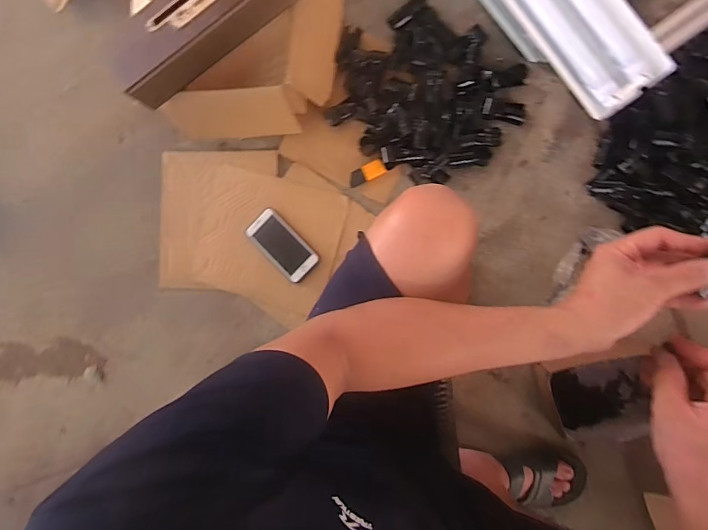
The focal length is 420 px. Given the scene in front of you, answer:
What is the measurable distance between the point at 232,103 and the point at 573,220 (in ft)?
2.371

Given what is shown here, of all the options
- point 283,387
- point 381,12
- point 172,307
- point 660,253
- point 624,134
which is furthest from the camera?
point 172,307

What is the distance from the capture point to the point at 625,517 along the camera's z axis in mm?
806

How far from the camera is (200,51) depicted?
71.3 cm

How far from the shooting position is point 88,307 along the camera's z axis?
39.51 inches

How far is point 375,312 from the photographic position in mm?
414

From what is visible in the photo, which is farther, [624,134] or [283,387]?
[624,134]

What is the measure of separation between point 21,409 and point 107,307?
1.289ft

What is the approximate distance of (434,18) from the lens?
2.680ft

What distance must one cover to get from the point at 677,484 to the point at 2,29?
144.4cm

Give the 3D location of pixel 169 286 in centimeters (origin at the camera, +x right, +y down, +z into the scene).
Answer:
(-41.3, 4.9, 94.4)

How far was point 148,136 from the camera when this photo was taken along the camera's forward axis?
94.8 cm

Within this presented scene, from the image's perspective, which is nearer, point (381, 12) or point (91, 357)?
point (381, 12)

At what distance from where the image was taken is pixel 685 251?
0.390 m

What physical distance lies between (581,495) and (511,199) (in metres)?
0.599

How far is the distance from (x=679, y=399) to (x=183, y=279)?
875mm

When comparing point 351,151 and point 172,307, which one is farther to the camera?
point 172,307

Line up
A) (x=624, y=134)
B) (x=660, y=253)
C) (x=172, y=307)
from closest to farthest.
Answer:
(x=660, y=253) → (x=624, y=134) → (x=172, y=307)

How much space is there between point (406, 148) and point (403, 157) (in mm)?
20

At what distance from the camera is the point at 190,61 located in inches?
28.35

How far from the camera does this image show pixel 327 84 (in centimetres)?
84.2

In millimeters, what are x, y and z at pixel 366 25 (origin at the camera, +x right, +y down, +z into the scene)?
(25, -494, 867)

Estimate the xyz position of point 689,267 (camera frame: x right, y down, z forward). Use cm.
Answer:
(30.2, 0.3, 37.8)
